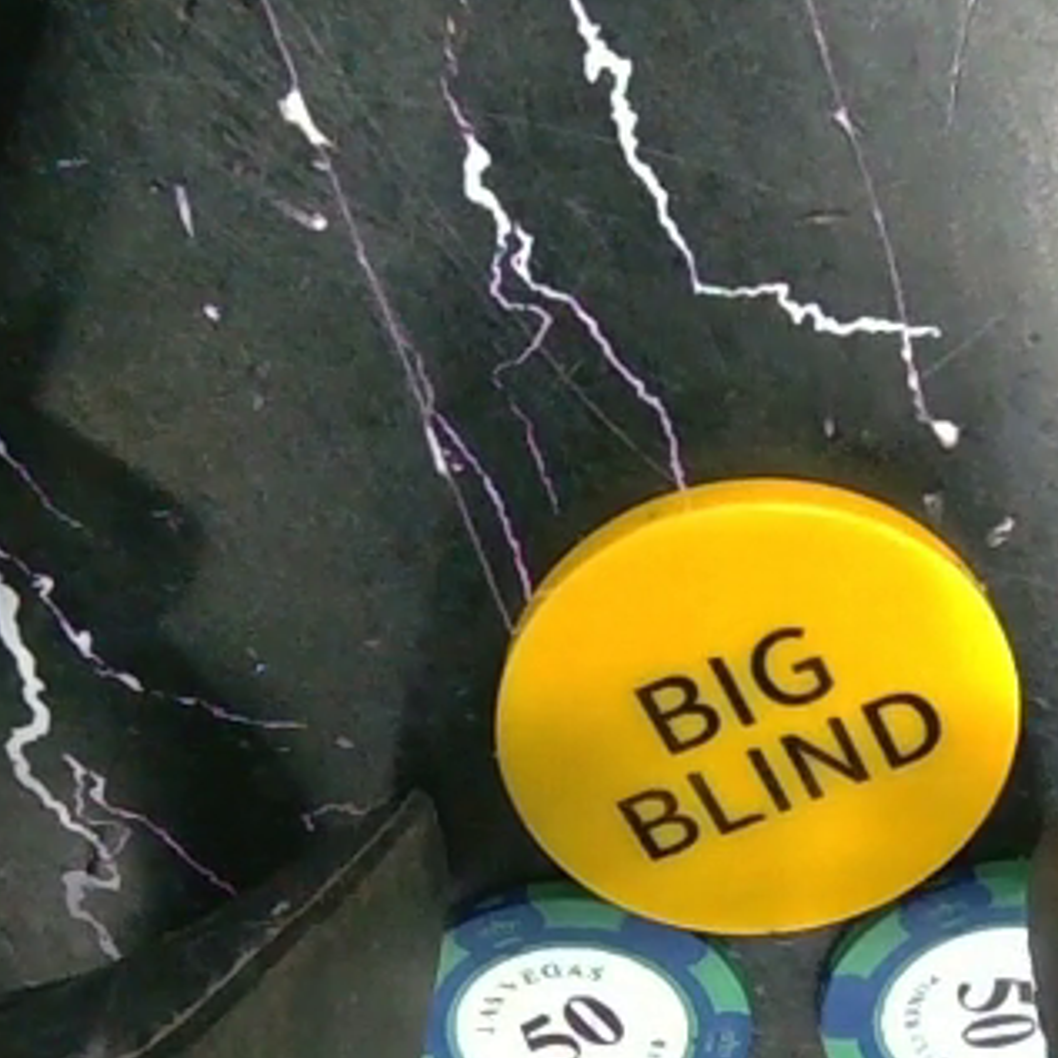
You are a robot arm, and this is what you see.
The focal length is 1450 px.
Operator: For a two-finger grasp, how wide is the yellow Big Blind button?
A. 49 mm
B. 200 mm
C. 24 mm
D. 99 mm
Robot: A
Operator: Checking: how far is the yellow Big Blind button from my camera right now?
A. 24 mm
B. 76 mm
C. 43 mm
D. 135 mm
Robot: D
Operator: What is the direct line distance between the yellow Big Blind button at x=759, y=685 and the blue-edged chip at x=592, y=1019?
A. 49 mm
B. 176 mm
C. 93 mm
Robot: A
